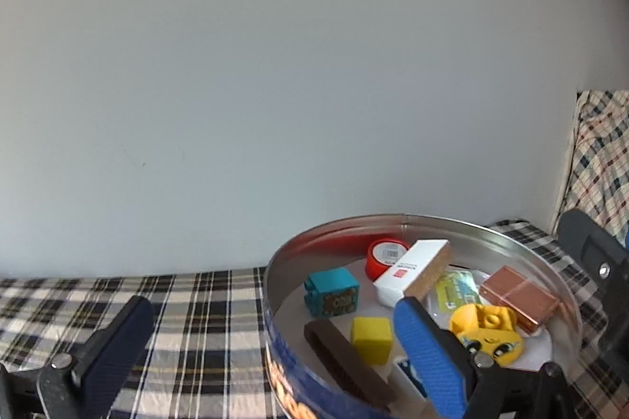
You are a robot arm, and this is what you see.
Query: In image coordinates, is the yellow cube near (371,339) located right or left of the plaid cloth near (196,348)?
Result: right
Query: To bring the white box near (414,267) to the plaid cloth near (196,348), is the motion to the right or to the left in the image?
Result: left
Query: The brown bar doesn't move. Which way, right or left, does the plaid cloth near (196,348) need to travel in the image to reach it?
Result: right
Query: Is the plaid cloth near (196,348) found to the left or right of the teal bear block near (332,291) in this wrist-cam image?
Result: left
